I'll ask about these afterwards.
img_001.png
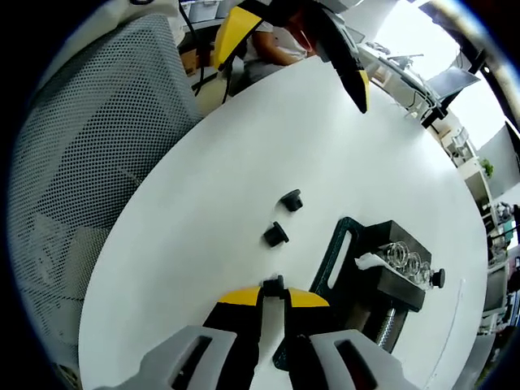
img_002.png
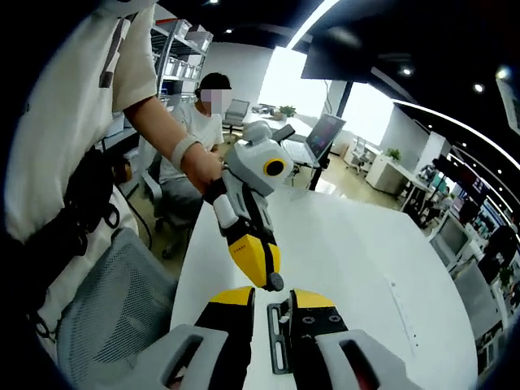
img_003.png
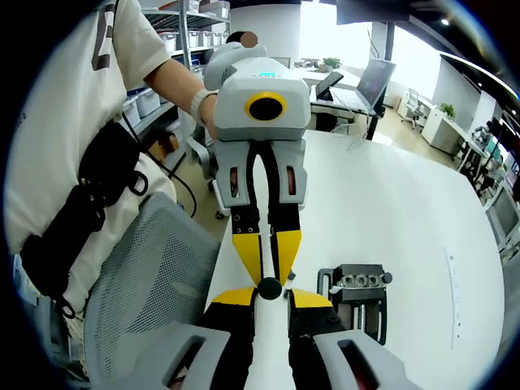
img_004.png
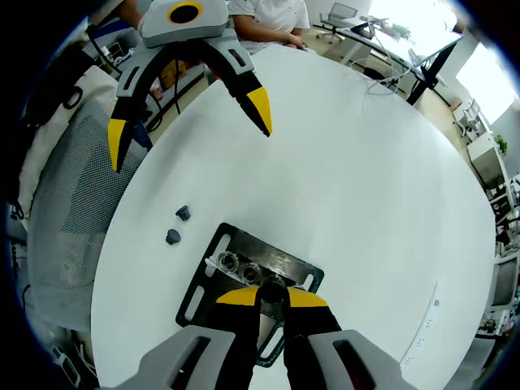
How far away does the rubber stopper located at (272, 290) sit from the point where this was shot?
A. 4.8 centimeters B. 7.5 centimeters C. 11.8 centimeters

C. 11.8 centimeters

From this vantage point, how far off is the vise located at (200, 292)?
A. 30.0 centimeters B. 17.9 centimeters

B. 17.9 centimeters

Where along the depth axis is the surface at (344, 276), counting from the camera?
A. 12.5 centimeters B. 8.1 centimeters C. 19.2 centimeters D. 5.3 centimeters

C. 19.2 centimeters

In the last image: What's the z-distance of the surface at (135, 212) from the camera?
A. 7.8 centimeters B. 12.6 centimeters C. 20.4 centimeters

C. 20.4 centimeters

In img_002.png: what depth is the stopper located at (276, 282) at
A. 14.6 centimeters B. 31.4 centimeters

A. 14.6 centimeters

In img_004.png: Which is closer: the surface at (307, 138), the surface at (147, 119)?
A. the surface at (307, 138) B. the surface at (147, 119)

A. the surface at (307, 138)

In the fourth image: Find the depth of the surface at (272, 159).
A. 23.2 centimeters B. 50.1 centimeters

A. 23.2 centimeters

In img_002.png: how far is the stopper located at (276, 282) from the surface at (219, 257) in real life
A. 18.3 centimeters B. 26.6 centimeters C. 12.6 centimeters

B. 26.6 centimeters

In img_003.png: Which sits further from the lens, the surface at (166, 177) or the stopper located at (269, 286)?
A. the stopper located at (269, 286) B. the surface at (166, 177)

B. the surface at (166, 177)

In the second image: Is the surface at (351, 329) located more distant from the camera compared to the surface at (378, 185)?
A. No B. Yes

A. No

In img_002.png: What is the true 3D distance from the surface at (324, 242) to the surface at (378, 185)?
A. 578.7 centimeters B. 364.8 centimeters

B. 364.8 centimeters

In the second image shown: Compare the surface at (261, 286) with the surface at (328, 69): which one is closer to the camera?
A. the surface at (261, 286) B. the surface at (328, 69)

A. the surface at (261, 286)

